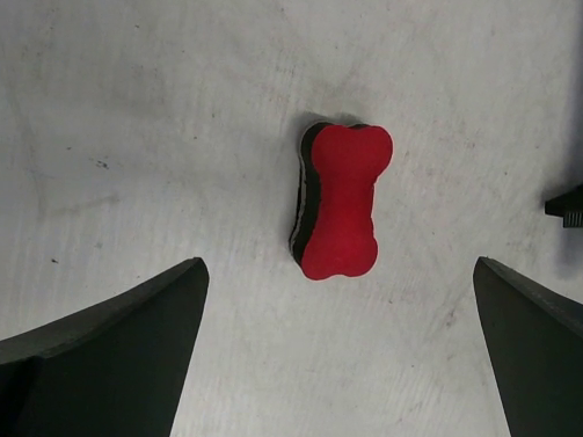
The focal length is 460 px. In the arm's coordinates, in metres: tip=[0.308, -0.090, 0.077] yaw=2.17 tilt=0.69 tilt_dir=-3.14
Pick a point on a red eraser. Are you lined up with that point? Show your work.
Red eraser: pixel (340, 201)
Spot straight below the gripper: (277, 207)
Offset right in the picture ≈ 0.023 m
Offset up in the picture ≈ 0.006 m
Picture right, in the arm's axes = (cos(yaw), sin(yaw)) = (cos(2.17), sin(2.17)) = (-0.564, 0.826)
Picture up, in the arm's axes = (-sin(yaw), cos(yaw)) = (-0.826, -0.564)
Move = offset right · picture right + offset up · picture up = 0.023 · (-0.564, 0.826) + 0.006 · (-0.826, -0.564) = (-0.018, 0.016) m
Target = tip + move = (0.308, -0.090) + (-0.018, 0.016) = (0.290, -0.074) m
Length of the move = √((-0.018)² + 0.016²) = 0.024 m
Lined up (within 0.02 m)? 0.024 ≥ 0.02, so no
